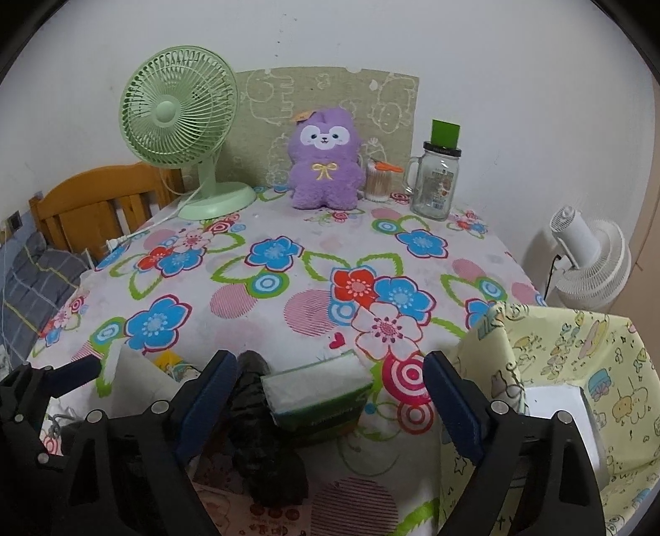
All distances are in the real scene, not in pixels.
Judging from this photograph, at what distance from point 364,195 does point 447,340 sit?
1.216 feet

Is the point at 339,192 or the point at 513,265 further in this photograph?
the point at 339,192

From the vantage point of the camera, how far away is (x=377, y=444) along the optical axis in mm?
147

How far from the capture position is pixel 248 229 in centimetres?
39.8

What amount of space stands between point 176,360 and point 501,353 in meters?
0.219

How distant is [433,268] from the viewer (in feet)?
1.058

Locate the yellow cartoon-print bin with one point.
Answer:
[582, 373]

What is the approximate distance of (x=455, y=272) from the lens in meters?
0.319

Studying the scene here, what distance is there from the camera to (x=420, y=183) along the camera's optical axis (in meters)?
0.434

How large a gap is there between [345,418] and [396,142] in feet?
1.799

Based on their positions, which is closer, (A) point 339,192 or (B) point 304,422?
(B) point 304,422

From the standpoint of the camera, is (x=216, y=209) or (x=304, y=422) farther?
(x=216, y=209)

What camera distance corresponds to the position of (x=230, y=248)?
35.0 centimetres

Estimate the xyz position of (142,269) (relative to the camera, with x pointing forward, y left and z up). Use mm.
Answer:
(300, 270, 2)

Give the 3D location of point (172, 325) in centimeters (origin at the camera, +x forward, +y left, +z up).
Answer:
(22.7, 16.3, -5.8)

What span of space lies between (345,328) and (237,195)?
36.8 centimetres

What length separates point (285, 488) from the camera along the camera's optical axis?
3.71 inches

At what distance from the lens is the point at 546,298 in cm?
53.2
